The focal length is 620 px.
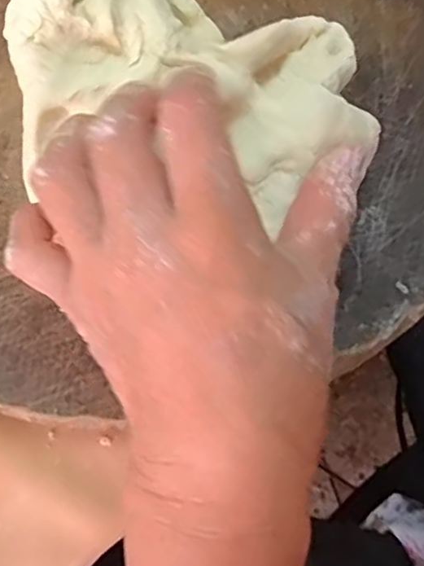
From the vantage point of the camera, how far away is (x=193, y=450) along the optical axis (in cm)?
18.0

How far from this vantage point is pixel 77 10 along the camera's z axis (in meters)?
0.21

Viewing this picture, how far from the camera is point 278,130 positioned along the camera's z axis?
20.8 centimetres

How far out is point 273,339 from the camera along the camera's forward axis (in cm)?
17.3

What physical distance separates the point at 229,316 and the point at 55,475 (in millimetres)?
168

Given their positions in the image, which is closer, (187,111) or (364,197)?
(187,111)

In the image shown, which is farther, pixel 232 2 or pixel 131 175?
pixel 232 2

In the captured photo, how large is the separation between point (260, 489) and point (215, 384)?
0.03 meters

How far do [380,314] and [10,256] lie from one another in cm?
15.1

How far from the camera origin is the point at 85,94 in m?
0.22

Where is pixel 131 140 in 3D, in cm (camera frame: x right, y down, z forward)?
(-2.4, -4.3, 18.0)

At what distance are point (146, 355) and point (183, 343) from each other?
0.51 inches

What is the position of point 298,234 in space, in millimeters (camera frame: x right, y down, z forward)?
(26, -16, 197)

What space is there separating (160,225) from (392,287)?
13.0 centimetres

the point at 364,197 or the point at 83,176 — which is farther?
the point at 364,197

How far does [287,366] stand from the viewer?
6.93 inches

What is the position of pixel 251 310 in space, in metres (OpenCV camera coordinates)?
(0.010, 0.006, 0.170)

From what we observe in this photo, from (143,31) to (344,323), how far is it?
0.14m

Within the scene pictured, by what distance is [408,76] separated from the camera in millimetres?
276

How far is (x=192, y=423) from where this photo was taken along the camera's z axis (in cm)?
17.9

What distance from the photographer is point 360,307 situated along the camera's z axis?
26.5 centimetres
